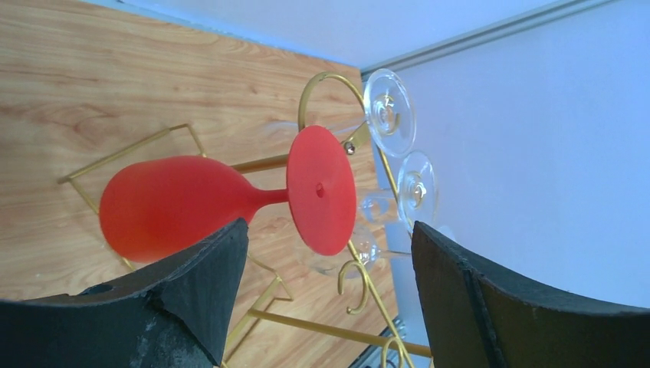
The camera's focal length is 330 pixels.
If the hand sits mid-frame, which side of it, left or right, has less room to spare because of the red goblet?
left
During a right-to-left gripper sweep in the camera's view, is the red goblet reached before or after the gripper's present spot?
after
